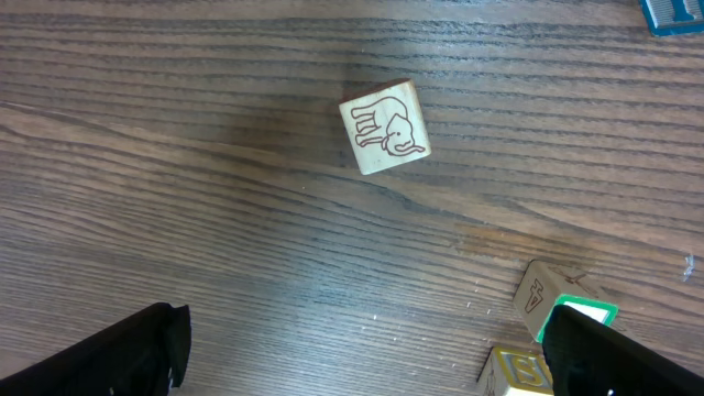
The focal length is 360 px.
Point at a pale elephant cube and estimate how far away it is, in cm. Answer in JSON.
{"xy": [385, 129], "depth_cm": 13.9}
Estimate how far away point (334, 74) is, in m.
0.162
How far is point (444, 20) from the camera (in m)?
0.153
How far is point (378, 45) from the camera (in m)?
0.157
